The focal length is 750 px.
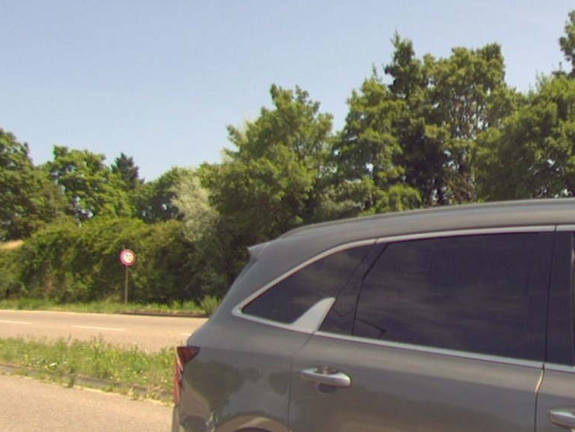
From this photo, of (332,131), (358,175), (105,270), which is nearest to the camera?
(358,175)

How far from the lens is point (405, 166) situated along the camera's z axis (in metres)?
29.7

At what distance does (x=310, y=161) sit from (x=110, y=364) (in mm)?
21982

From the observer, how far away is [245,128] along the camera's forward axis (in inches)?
1394

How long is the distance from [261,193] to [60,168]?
60635 millimetres

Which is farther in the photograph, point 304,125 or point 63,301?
point 63,301

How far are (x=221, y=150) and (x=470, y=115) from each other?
37.0 feet

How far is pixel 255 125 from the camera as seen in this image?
116ft

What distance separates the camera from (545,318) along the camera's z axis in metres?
3.64

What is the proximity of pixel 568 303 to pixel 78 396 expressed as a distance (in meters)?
9.05

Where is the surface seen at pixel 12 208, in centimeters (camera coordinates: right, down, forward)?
(-2106, -41, 6489)

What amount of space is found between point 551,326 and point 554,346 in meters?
0.10

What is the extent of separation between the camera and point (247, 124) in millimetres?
30049

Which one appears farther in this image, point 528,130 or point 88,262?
point 88,262

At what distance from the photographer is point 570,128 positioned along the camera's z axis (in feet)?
69.5

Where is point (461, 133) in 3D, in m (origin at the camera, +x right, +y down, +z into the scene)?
(7.06, -3.28, 30.06)

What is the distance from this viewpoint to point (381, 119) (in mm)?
29019

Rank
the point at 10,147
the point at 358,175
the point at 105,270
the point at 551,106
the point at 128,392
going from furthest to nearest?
the point at 10,147
the point at 105,270
the point at 358,175
the point at 551,106
the point at 128,392

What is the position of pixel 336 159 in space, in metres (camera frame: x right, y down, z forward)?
(2.01, -2.15, 29.79)

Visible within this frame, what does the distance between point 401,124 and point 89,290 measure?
1963cm

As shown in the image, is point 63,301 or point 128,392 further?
point 63,301

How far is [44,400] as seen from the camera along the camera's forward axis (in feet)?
32.9

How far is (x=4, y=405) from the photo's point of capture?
32.1ft
